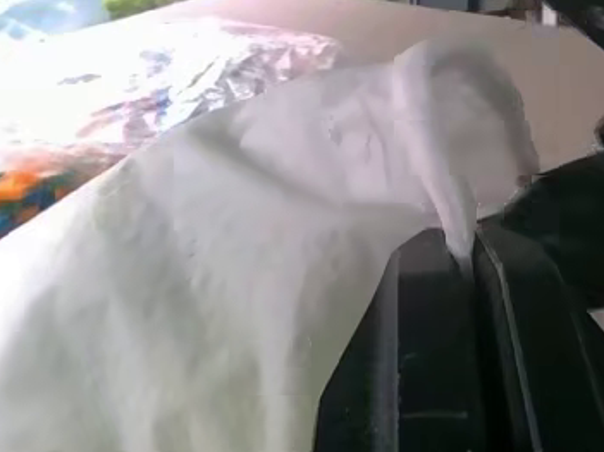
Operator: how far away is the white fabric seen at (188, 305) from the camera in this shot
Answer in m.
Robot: 0.117 metres.
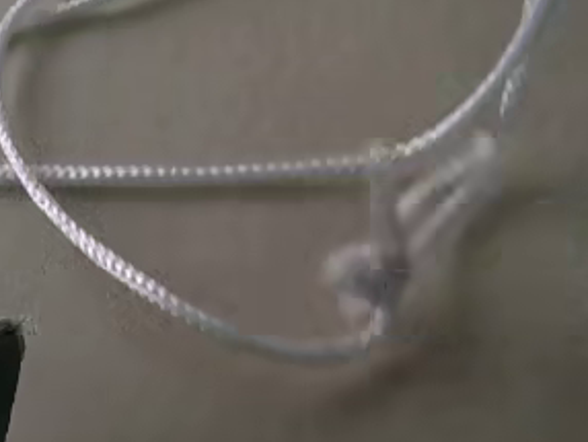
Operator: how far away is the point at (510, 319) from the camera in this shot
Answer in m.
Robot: 0.114 metres.
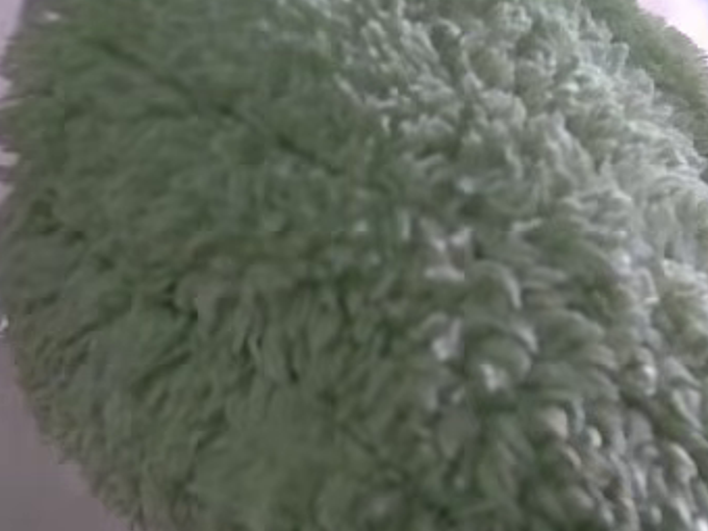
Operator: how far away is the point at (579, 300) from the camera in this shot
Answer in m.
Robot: 0.054 metres.
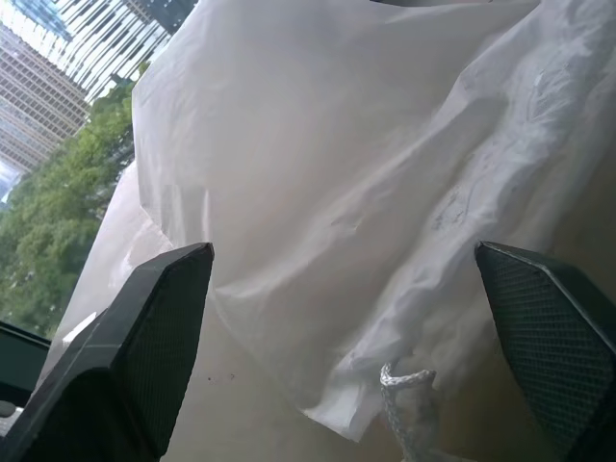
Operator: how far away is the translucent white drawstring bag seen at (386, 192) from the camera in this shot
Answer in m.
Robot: 0.121 metres.
